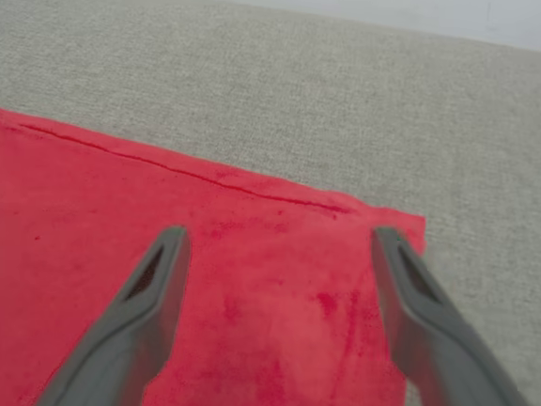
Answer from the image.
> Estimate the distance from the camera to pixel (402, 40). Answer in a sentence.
Pixel (402, 40) sits about 12.3 inches away.
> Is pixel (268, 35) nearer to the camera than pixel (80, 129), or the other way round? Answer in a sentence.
Pixel (80, 129) sits closer.
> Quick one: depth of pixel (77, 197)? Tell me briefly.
Estimated at 7.4 inches.
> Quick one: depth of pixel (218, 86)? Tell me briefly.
Around 9.8 inches.
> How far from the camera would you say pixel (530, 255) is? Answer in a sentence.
That's 7.3 inches.
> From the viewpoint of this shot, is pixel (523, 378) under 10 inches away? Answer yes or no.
Yes
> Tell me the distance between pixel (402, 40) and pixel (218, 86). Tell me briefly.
Roughly 5.6 inches in a straight line.
